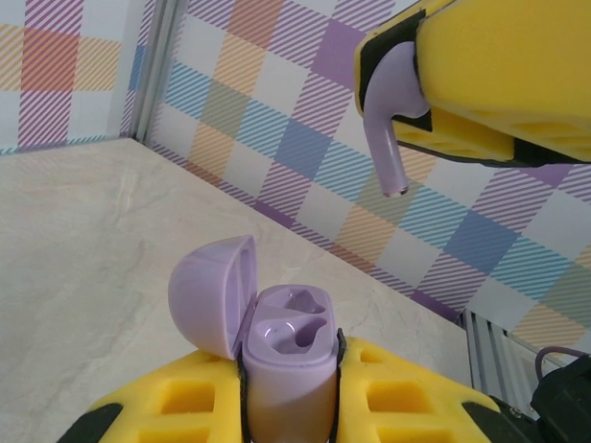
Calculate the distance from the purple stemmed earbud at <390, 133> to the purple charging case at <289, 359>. 5.2 cm
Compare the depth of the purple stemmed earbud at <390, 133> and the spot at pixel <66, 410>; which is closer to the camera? the purple stemmed earbud at <390, 133>
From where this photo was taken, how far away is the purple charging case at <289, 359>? 7.1 cm
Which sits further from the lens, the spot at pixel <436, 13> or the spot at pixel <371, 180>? the spot at pixel <371, 180>
